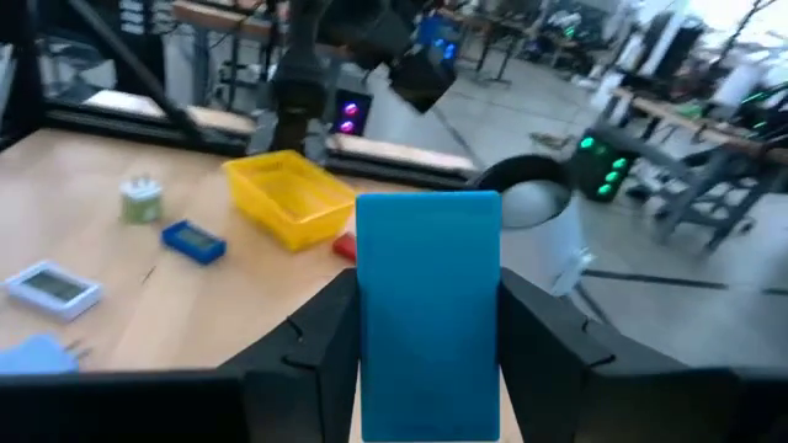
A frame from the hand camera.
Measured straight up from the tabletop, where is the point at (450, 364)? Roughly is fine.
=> It's 24 cm up.
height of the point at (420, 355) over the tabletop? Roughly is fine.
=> It's 24 cm up.
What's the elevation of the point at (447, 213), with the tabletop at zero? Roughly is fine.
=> It's 27 cm up.
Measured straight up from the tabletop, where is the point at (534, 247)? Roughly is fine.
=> It's 11 cm up.
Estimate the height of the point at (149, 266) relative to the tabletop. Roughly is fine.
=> It's 0 cm up.
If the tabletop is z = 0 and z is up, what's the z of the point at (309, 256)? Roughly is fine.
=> It's 0 cm up.
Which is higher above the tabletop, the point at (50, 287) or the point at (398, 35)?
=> It's the point at (398, 35).
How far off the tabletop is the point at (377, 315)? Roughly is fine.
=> It's 25 cm up.
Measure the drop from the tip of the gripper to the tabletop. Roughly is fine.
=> The tips are 25 cm up.
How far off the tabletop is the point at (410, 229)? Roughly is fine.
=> It's 27 cm up.
